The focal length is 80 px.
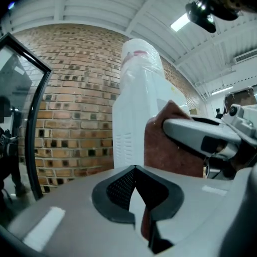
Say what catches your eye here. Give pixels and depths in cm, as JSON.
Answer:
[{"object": "cloth", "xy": [167, 148], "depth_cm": 10.4}]

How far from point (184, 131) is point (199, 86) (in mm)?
4282

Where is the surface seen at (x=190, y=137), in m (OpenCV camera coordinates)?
(0.076, 0.011, 0.075)

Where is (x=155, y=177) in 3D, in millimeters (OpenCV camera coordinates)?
(28, 52, 68)

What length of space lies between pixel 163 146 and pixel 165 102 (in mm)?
145

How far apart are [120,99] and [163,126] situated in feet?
0.853

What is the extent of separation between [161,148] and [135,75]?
298mm

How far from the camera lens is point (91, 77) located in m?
0.518

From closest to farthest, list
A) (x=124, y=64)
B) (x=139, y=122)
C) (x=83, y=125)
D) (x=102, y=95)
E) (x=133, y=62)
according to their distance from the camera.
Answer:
(x=139, y=122)
(x=133, y=62)
(x=124, y=64)
(x=83, y=125)
(x=102, y=95)

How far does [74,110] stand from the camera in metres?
0.442

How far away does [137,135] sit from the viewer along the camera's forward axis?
0.203 meters

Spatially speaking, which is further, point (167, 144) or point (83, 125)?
point (83, 125)

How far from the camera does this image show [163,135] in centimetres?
10.6

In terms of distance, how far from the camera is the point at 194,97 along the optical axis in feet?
6.250

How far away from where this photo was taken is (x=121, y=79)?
394mm

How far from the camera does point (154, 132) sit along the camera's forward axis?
0.114 metres

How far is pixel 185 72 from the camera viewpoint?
1.869m

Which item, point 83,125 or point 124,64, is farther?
point 83,125
